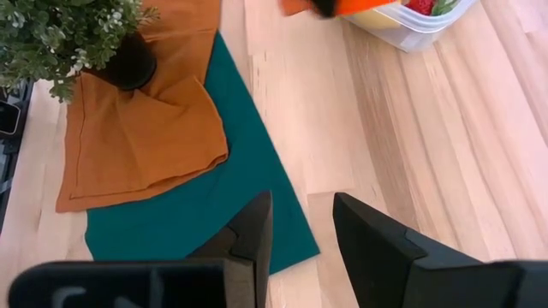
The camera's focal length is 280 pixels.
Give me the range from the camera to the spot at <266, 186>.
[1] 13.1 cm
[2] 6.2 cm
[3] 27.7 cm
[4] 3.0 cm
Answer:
3
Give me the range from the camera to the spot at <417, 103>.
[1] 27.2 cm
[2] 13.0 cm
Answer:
1
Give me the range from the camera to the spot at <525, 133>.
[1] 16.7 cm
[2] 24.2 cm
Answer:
2
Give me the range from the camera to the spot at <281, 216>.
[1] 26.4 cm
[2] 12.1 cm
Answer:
1
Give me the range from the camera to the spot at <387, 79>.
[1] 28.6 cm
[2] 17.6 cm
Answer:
1
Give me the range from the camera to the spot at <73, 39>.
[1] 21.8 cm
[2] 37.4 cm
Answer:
1
